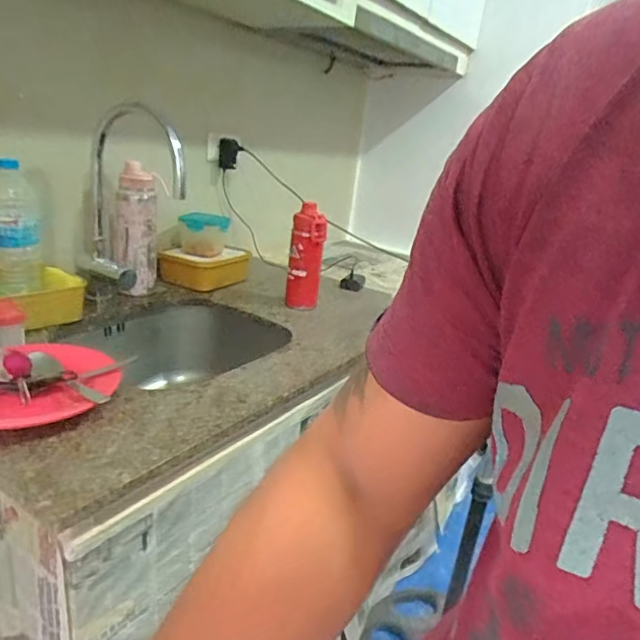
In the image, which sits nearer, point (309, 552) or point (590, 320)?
point (590, 320)

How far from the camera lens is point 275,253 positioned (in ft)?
4.98

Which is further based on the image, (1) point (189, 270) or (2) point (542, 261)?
(1) point (189, 270)

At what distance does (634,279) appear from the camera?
0.570 ft

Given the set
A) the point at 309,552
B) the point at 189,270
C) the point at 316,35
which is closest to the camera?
the point at 309,552

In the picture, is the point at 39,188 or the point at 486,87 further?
the point at 486,87

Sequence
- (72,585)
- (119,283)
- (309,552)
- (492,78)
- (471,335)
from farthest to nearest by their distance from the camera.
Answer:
1. (492,78)
2. (119,283)
3. (72,585)
4. (309,552)
5. (471,335)

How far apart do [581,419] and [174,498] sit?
0.56 m

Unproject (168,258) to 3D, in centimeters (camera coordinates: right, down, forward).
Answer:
(-33.8, -13.8, 115.1)

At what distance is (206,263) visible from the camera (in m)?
1.16

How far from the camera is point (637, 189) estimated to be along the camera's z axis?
17.6cm

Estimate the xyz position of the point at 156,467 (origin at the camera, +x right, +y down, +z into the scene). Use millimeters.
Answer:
(-183, 164, 576)

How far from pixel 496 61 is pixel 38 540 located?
5.767 ft

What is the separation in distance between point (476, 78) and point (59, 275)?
4.545 feet

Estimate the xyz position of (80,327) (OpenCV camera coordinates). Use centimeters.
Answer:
(-44.1, 1.4, 94.7)

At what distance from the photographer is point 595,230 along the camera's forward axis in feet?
0.60

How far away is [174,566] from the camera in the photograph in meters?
0.67

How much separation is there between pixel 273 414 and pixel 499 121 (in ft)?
1.96

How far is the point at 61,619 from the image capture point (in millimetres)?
563

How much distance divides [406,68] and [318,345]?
43.19 inches

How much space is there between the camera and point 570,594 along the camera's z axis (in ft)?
0.62

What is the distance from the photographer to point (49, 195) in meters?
1.13

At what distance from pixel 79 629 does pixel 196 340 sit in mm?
643
